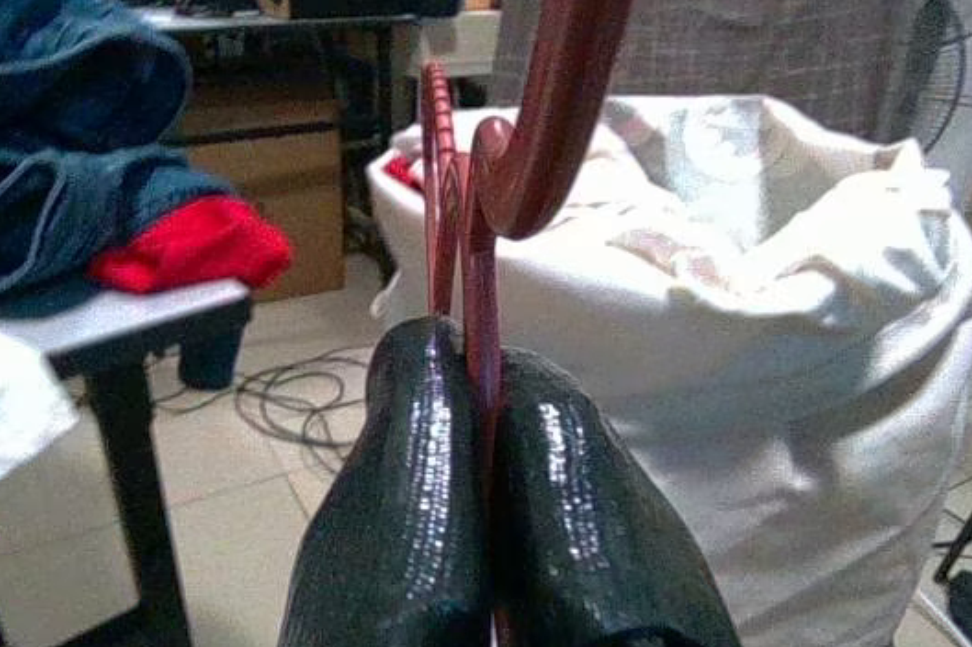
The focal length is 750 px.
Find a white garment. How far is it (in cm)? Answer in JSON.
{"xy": [756, 278], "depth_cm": 34.4}
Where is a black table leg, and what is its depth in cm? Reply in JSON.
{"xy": [146, 521], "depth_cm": 46.2}
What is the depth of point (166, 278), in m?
0.364
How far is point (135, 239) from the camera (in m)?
0.377
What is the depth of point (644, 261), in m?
0.375
